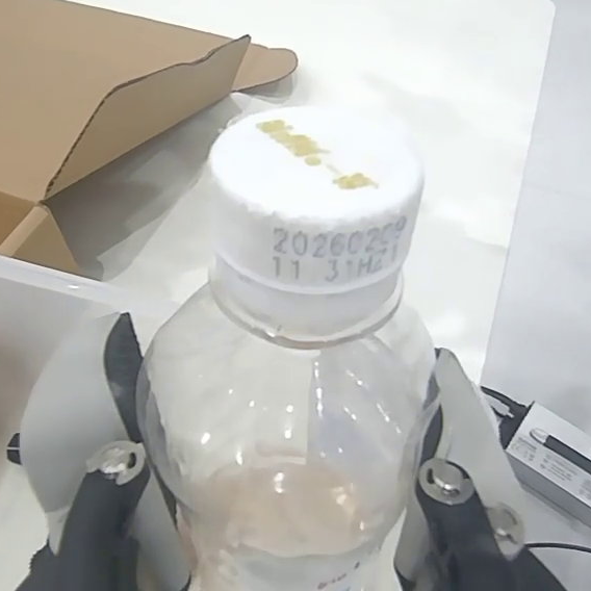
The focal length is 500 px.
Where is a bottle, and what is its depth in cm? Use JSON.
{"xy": [282, 388], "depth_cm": 9.4}
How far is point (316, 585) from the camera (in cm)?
11.8
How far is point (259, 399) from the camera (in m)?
0.10
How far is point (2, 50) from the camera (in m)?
0.34
